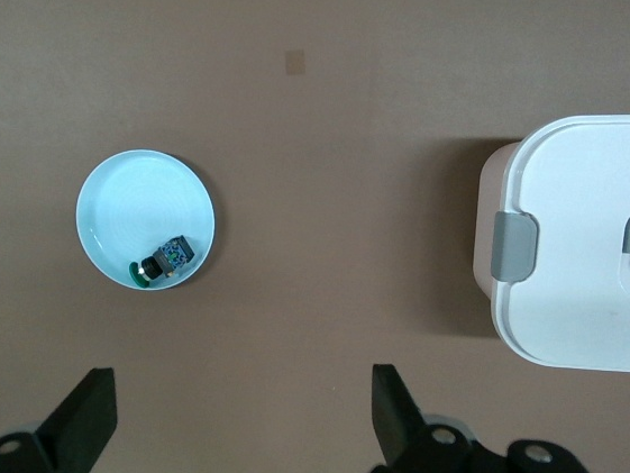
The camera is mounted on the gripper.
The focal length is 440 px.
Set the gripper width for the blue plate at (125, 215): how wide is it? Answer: About 18.4 centimetres.
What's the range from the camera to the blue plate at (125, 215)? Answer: Depth: 57.6 centimetres.
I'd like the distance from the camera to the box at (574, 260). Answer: Around 39.0 centimetres.
